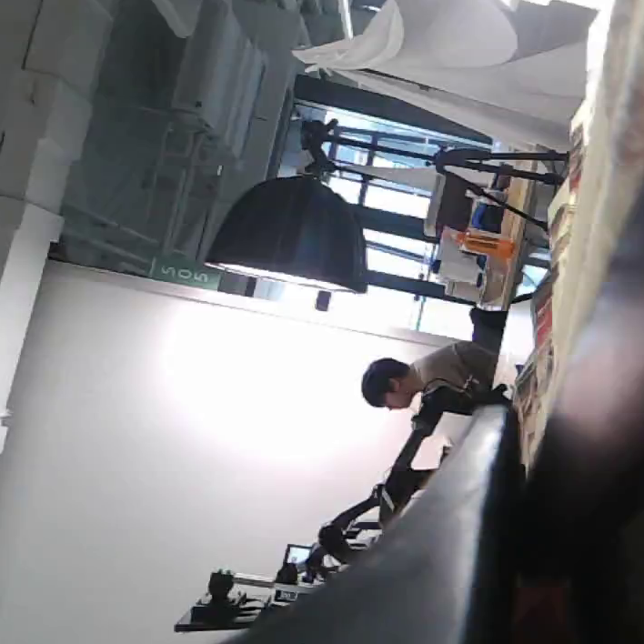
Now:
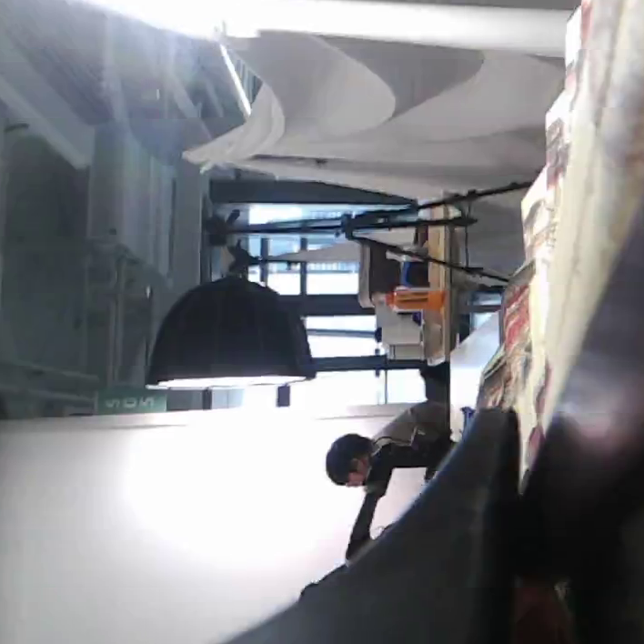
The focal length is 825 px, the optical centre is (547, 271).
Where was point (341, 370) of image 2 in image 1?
[387, 288]
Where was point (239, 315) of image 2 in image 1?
[307, 215]
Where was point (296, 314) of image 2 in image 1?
[359, 226]
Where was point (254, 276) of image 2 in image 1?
[327, 181]
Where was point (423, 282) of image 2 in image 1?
[494, 227]
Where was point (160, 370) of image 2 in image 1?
[221, 251]
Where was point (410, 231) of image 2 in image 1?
[492, 174]
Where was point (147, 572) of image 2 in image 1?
[168, 440]
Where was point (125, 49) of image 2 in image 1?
out of view
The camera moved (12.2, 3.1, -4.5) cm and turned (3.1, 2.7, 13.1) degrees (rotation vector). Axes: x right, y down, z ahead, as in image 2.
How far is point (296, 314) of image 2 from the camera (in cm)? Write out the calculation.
Same point in image 1: (359, 226)
Lens distortion: small
Without the rotation = (359, 226) rotated by (-3.1, -2.7, -13.1) degrees = (318, 319)
Disparity in x = 318 - 296 = 22 px
Pixels from centre = 318 - 547 = -229 px
Depth = (focal length × move right - pixels from centre × move ahead) / disparity = (825 × 12.2 - (-229) × (-4.5)) / 22 = (10065 - 1030.5) / 22 = 9034.5 / 22 = 410.7 cm
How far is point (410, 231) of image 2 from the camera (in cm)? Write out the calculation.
Same point in image 1: (492, 174)
Lens distortion: small
Without the rotation = (492, 174) rotated by (-3.1, -2.7, -13.1) degrees = (438, 238)
Disparity in x = 438 - 410 = 28 px
Pixels from centre = 438 - 547 = -109 px
Depth = (focal length × move right - pixels from centre × move ahead) / disparity = (825 × 12.2 - (-109) × (-4.5)) / 28 = (10065 - 490.5) / 28 = 9574.5 / 28 = 341.9 cm
